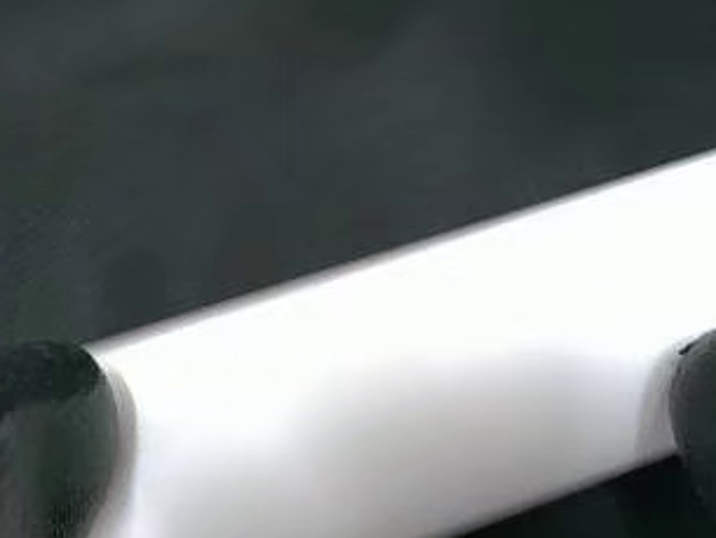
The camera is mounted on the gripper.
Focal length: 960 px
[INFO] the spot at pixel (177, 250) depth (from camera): 15.1 cm
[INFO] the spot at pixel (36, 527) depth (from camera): 7.5 cm
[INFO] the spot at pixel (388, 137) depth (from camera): 15.8 cm
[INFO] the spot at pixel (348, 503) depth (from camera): 9.9 cm
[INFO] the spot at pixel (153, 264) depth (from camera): 15.0 cm
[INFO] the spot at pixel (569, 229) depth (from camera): 10.8 cm
